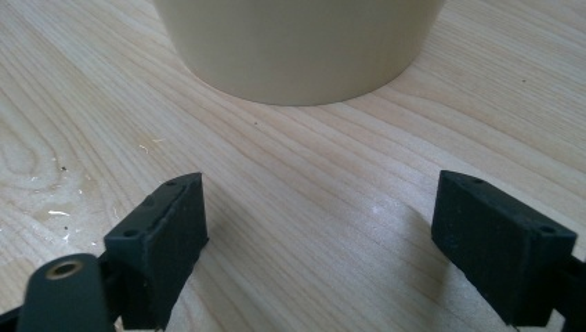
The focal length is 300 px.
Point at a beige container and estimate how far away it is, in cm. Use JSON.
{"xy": [285, 51], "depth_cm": 10.5}
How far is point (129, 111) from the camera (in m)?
0.129
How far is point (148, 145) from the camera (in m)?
0.120
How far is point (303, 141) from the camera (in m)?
0.121
